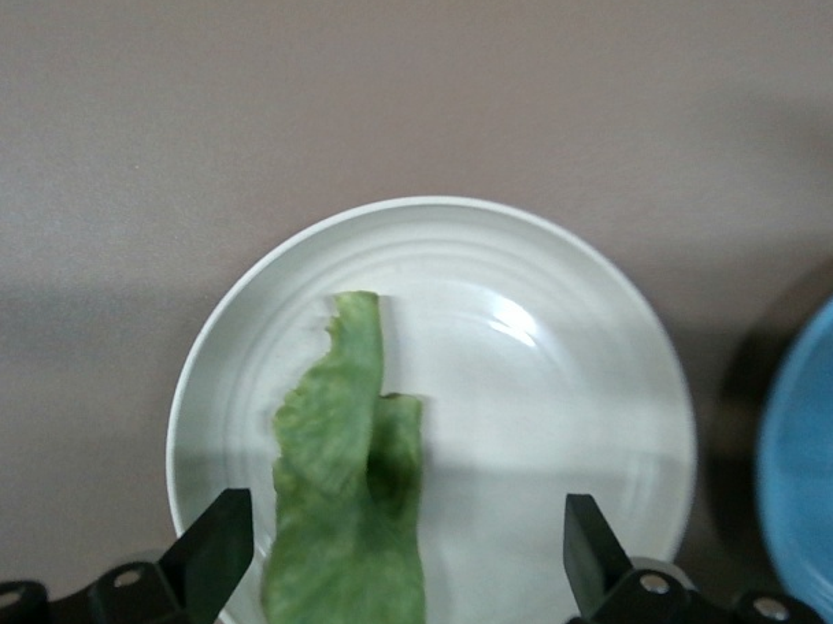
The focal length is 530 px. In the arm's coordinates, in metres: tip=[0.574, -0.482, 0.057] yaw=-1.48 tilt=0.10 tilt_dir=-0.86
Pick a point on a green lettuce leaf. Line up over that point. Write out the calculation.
Green lettuce leaf: at (343, 568)
Going straight down, the gripper lands at: (407, 474)
Error right in the image ≈ -0.026 m
Error up in the image ≈ -0.036 m
Image right, in the arm's axes = (cos(yaw), sin(yaw)) = (cos(-1.48), sin(-1.48)) = (0.091, -0.996)
Image up, in the arm's axes = (-sin(yaw), cos(yaw)) = (0.996, 0.091)
Move = error right * image right + error up * image up = -0.026 * (0.091, -0.996) + (-0.036) * (0.996, 0.091) = (-0.038, 0.023) m
Target = tip + move = (0.574, -0.482) + (-0.038, 0.023) = (0.536, -0.459) m
Length of the move = sqrt((-0.038)^2 + 0.023^2) = 0.044 m
Already lined up (within 0.02 m)? 0.044 >= 0.02, so no
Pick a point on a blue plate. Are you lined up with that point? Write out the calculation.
Blue plate: at (829, 422)
Going straight down, the gripper lands at: (407, 474)
Error right in the image ≈ 0.182 m
Error up in the image ≈ 0.011 m
Image right, in the arm's axes = (cos(yaw), sin(yaw)) = (cos(-1.48), sin(-1.48)) = (0.091, -0.996)
Image up, in the arm's axes = (-sin(yaw), cos(yaw)) = (0.996, 0.091)
Move = error right * image right + error up * image up = 0.182 * (0.091, -0.996) + 0.011 * (0.996, 0.091) = (0.028, -0.180) m
Target = tip + move = (0.574, -0.482) + (0.028, -0.180) = (0.602, -0.662) m
Length of the move = sqrt(0.028^2 + (-0.180)^2) = 0.182 m
Lined up (within 0.02 m)? 0.182 >= 0.02, so no
